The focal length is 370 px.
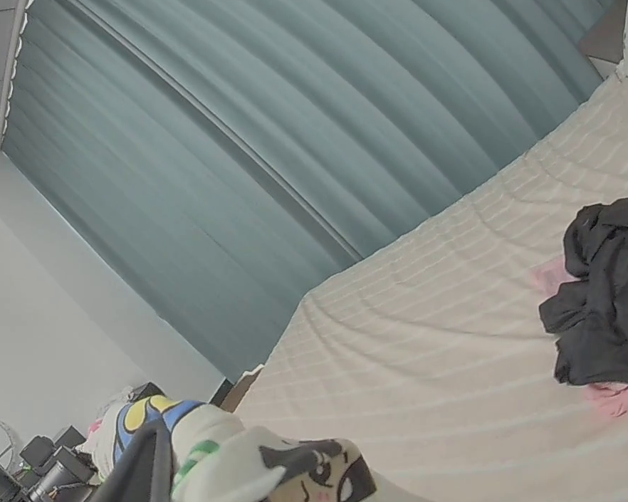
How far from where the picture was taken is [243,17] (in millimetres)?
1441

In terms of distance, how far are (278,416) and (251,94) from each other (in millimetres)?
1361

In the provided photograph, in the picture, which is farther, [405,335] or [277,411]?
[277,411]

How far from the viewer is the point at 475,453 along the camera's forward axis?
602 mm

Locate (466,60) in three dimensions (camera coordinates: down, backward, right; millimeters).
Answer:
(-696, -1364, 628)

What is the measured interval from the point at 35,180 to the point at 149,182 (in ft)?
4.309

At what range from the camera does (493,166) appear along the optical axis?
1.551 m

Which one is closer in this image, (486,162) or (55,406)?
(486,162)

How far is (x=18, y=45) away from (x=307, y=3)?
203.3 cm

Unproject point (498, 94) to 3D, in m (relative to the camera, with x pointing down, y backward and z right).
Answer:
(-0.576, -1.401, 0.753)

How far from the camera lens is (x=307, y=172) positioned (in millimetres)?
1784

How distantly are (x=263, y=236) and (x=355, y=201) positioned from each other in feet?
1.806

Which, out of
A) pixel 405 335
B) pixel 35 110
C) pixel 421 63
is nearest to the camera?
pixel 405 335

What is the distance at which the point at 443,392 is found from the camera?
2.562 feet

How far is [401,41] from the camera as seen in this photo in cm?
138.1

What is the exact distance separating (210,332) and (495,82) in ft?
7.591

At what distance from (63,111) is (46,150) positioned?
44.9cm

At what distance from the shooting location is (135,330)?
2.555 m

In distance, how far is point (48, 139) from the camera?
2.120 m

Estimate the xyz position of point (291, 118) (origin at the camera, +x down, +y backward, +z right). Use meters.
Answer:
(-0.600, -1.660, -0.080)

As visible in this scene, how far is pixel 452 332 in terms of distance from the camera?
0.909 metres

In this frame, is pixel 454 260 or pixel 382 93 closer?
pixel 454 260

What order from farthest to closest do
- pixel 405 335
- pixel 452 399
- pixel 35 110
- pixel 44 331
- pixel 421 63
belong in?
pixel 44 331
pixel 35 110
pixel 421 63
pixel 405 335
pixel 452 399
